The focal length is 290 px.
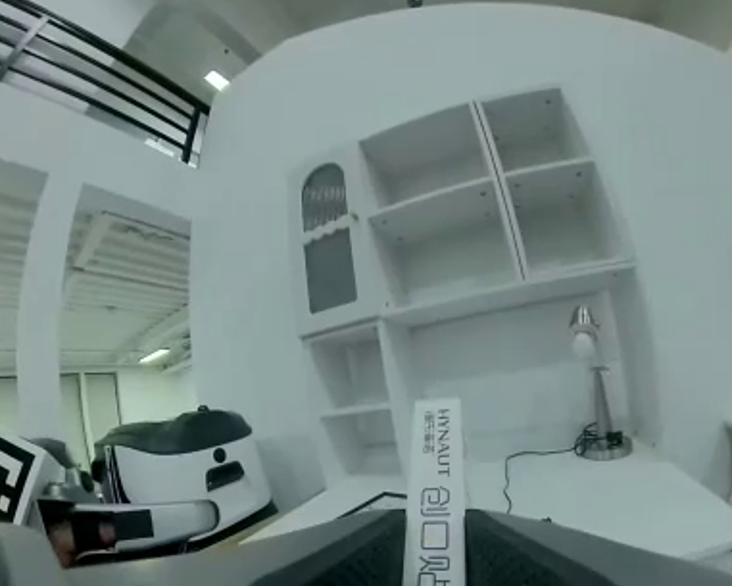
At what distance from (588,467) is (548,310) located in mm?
500

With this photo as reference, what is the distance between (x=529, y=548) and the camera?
1.91 inches

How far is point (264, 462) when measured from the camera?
1.30 metres

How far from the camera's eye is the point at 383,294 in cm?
88.1

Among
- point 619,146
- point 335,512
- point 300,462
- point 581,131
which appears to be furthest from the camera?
point 300,462

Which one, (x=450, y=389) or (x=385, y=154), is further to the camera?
(x=385, y=154)

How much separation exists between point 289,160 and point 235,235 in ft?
1.63

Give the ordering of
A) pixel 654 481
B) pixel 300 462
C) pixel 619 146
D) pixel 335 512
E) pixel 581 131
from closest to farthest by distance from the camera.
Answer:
1. pixel 654 481
2. pixel 335 512
3. pixel 581 131
4. pixel 619 146
5. pixel 300 462

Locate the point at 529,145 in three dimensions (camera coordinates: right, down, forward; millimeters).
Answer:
(561, -578, 948)

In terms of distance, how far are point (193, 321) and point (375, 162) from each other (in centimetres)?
146.1

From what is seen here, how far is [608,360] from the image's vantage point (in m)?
0.67

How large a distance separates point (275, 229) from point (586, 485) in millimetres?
1591

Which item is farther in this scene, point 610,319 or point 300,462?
point 300,462

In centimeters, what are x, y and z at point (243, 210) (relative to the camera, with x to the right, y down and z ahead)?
(-69.5, -47.7, 168.1)

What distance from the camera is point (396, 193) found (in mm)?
1163

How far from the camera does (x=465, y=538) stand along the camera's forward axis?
0.07m

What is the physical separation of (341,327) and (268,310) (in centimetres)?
66.6

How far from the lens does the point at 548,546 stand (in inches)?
1.81

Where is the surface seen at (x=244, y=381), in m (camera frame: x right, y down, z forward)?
(-0.634, 0.424, 1.440)

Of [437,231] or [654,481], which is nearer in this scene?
[654,481]

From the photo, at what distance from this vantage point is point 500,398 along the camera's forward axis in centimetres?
81.8

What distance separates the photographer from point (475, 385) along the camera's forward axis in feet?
2.85

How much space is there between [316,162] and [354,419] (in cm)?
95.4
